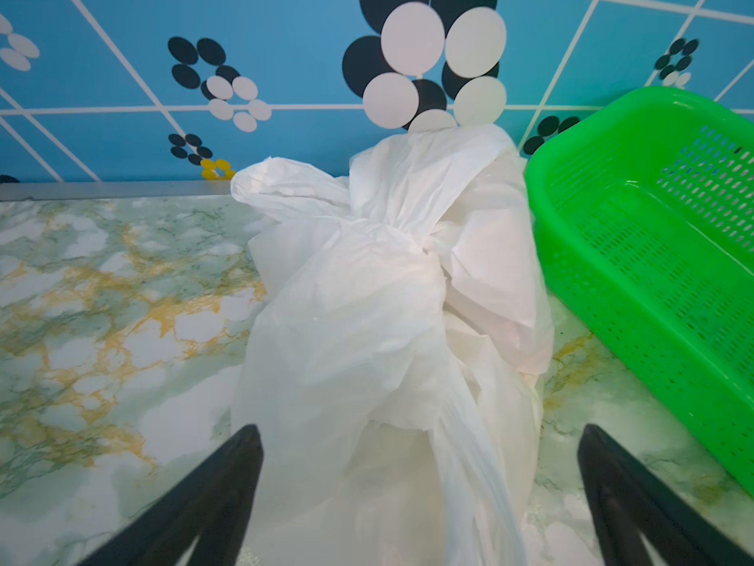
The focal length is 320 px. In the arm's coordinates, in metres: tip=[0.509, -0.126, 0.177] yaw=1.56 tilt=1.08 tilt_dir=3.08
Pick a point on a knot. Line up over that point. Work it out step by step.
Knot: at (406, 236)
Spot straight below the gripper: (391, 475)
Gap right in the image ~ -0.002 m
Gap up in the image ~ 0.087 m
Image right, in the arm's axes = (cos(yaw), sin(yaw)) = (cos(1.56), sin(1.56)) = (0.011, 1.000)
Image up, in the arm's axes = (-sin(yaw), cos(yaw)) = (-1.000, 0.011)
Move = gap right * image right + gap up * image up = -0.002 * (0.011, 1.000) + 0.087 * (-1.000, 0.011) = (-0.087, -0.001) m
Target = tip + move = (0.509, -0.126) + (-0.087, -0.001) = (0.422, -0.127) m
Distance to move = sqrt((-0.087)**2 + (-0.001)**2) = 0.087 m
Lined up before moving (within 0.02 m)? 0.087 >= 0.02, so no
